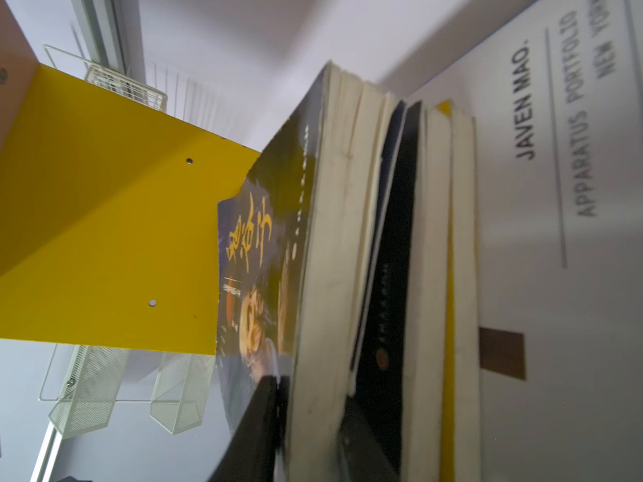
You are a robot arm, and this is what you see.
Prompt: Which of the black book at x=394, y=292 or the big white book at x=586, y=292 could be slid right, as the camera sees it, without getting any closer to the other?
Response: The big white book

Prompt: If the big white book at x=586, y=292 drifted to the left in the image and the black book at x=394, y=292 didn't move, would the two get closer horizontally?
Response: Yes

